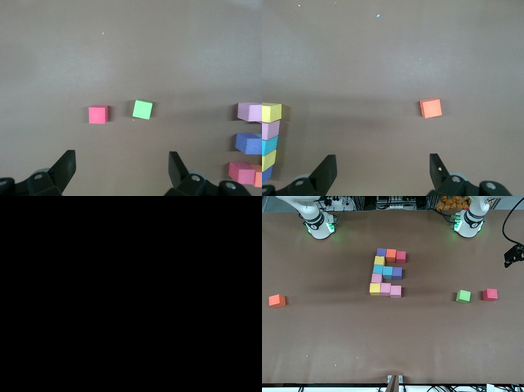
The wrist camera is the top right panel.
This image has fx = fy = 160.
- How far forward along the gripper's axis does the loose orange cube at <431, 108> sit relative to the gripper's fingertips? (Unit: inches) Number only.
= 15.6
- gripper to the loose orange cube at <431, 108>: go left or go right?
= right
